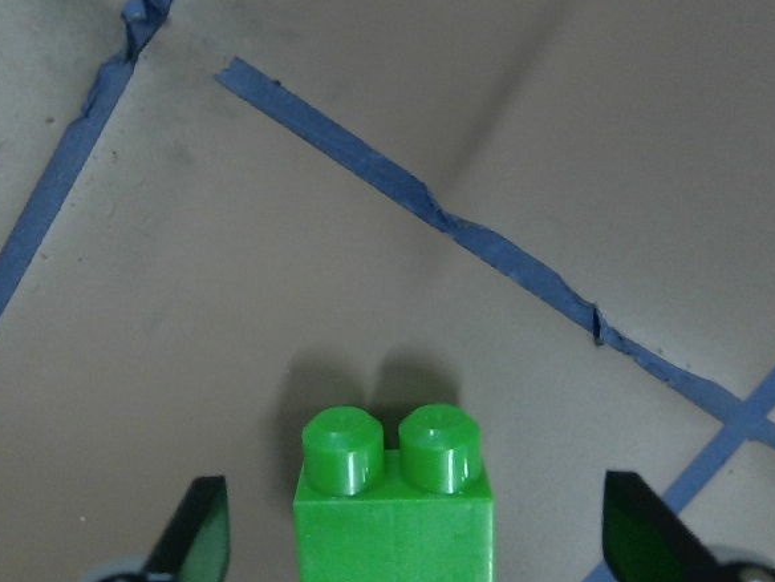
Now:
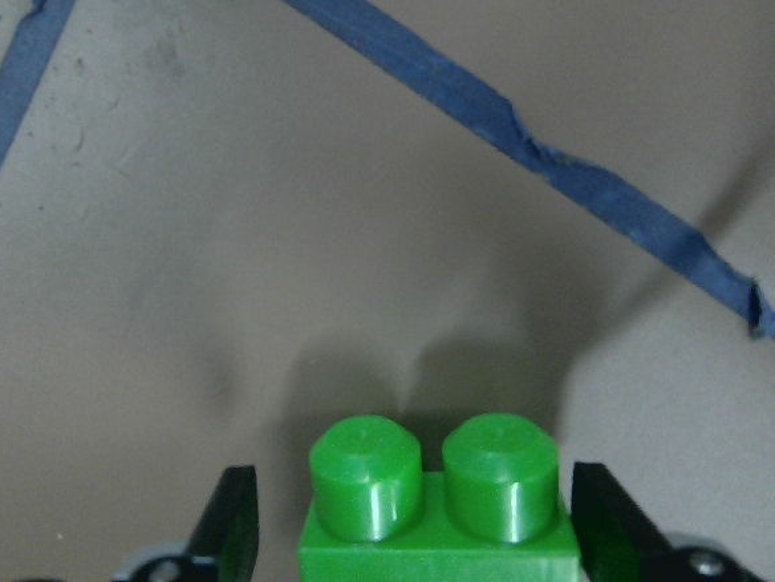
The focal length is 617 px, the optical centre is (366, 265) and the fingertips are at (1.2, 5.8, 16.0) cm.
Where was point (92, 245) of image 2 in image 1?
[118, 287]
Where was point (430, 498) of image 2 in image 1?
[389, 465]
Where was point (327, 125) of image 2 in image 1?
[298, 200]
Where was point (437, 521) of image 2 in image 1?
[395, 481]
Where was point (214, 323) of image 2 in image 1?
[214, 343]
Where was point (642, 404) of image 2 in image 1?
[526, 395]
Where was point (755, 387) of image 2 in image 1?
[601, 381]
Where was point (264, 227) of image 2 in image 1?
[253, 272]
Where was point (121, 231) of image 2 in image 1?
[142, 276]
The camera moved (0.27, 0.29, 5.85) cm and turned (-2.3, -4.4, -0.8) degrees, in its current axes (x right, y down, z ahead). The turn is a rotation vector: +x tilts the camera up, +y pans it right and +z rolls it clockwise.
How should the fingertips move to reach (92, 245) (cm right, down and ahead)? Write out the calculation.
In image 1: (118, 287)
Lens distortion: small
Corrected for the turn = (118, 287) rotated by (2.3, 4.4, 0.8) degrees = (172, 259)
Parallax in x = 172 - 92 = 80 px
Pixels from centre = 172 - 366 = -194 px
Depth = (focal length * move right - pixels from centre * move ahead) / parallax = (617 * 0.27 - (-194) * 5.85) / 80 = (166.59 - (-1134.9)) / 80 = 1301.49 / 80 = 16.3 cm
Right of the camera = (x - centre x) * depth / focal length = (92 - 366) * 16.3 / 617 = -7.2 cm
Down from the camera = (y - centre y) * depth / focal length = (245 - 265) * 16.3 / 617 = -0.5 cm
From the fingertips = (right, down, depth) - fingertips = (-7.2, -0.5, 16.3) - (1.2, 5.8, 16.0) = (-8.4, -6.3, 0.3) cm
If I closed now, would that point be between the fingertips? no
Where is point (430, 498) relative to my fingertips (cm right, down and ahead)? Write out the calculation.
In image 1: (389, 465)
Lens distortion: small
Corrected for the turn = (389, 465) rotated by (2.3, 4.4, 0.8) degrees = (433, 440)
Parallax in y = 440 - 498 = -58 px
Pixels from centre = 440 - 265 = 175 px
Depth = (focal length * move down - pixels from centre * move ahead) / parallax = (617 * 0.29 - 175 * 5.85) / (-58) = (178.93 - 1023.75) / (-58) = -844.82 / (-58) = 14.6 cm
Right of the camera = (x - centre x) * depth / focal length = (430 - 366) * 14.6 / 617 = 1.5 cm
Down from the camera = (y - centre y) * depth / focal length = (498 - 265) * 14.6 / 617 = 5.5 cm
From the fingertips = (right, down, depth) - fingertips = (1.5, 5.5, 14.6) - (1.2, 5.8, 16.0) = (0.3, -0.3, -1.4) cm
If I closed now, would that point be between the fingertips? yes
